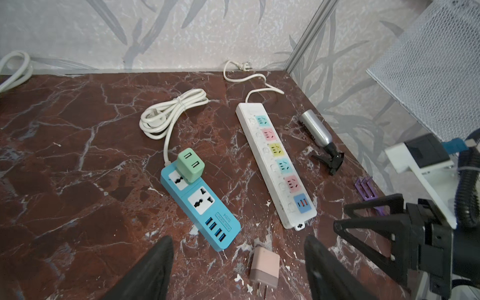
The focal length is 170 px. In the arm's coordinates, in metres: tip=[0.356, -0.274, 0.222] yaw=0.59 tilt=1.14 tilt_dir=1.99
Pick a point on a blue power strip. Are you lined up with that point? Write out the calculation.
Blue power strip: pixel (200, 207)
Where the gripper would land if lowered straight down: (189, 270)
Error right in the image ~ 0.002 m
Error up in the image ~ 0.078 m
Image right, in the arm's axes = (cos(yaw), sin(yaw)) = (cos(0.59), sin(0.59)) = (0.831, 0.556)
Image up, in the arm's axes = (-sin(yaw), cos(yaw)) = (-0.556, 0.831)
Move = error right * image right + error up * image up = 0.002 * (0.831, 0.556) + 0.078 * (-0.556, 0.831) = (-0.042, 0.066) m
Target = tip + move = (0.356, -0.274) + (-0.042, 0.066) = (0.314, -0.208) m
Length of the move = sqrt((-0.042)**2 + 0.066**2) = 0.078 m
Lined up (within 0.02 m)? 0.078 >= 0.02, so no
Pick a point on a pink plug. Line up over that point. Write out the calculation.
Pink plug: pixel (265, 267)
Where the gripper would land if lowered straight down: (189, 270)
Error right in the image ~ 0.115 m
Error up in the image ~ 0.003 m
Image right, in the arm's axes = (cos(yaw), sin(yaw)) = (cos(0.59), sin(0.59)) = (0.831, 0.556)
Image up, in the arm's axes = (-sin(yaw), cos(yaw)) = (-0.556, 0.831)
Move = error right * image right + error up * image up = 0.115 * (0.831, 0.556) + 0.003 * (-0.556, 0.831) = (0.094, 0.066) m
Target = tip + move = (0.356, -0.274) + (0.094, 0.066) = (0.450, -0.208) m
Length of the move = sqrt(0.094**2 + 0.066**2) = 0.115 m
Lined up to begin with (within 0.02 m)? 0.115 >= 0.02, so no
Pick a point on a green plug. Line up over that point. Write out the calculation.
Green plug: pixel (190, 165)
Where the gripper would land if lowered straight down: (189, 270)
Error right in the image ~ -0.028 m
Error up in the image ~ 0.120 m
Image right, in the arm's axes = (cos(yaw), sin(yaw)) = (cos(0.59), sin(0.59)) = (0.831, 0.556)
Image up, in the arm's axes = (-sin(yaw), cos(yaw)) = (-0.556, 0.831)
Move = error right * image right + error up * image up = -0.028 * (0.831, 0.556) + 0.120 * (-0.556, 0.831) = (-0.090, 0.084) m
Target = tip + move = (0.356, -0.274) + (-0.090, 0.084) = (0.266, -0.190) m
Length of the move = sqrt((-0.090)**2 + 0.084**2) = 0.123 m
Lined up to begin with (within 0.02 m)? 0.123 >= 0.02, so no
